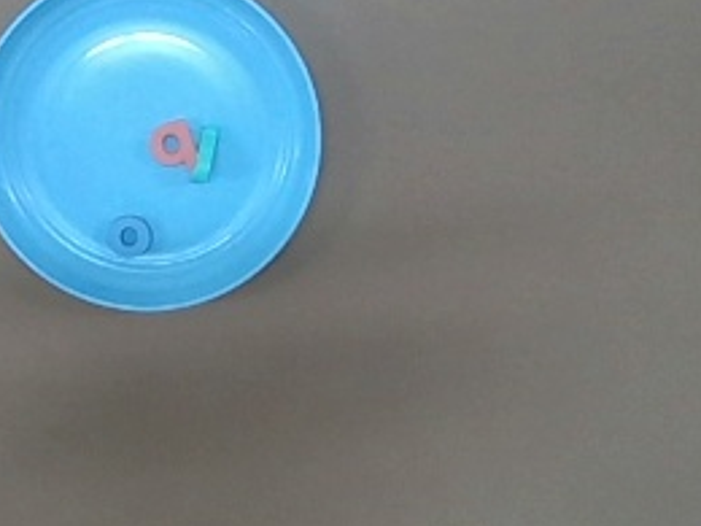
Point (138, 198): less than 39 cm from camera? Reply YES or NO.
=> NO.
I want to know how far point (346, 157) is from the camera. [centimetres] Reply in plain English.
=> Around 61.9 cm.
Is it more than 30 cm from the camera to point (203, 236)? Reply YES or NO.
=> YES.
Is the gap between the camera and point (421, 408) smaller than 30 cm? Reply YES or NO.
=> NO.
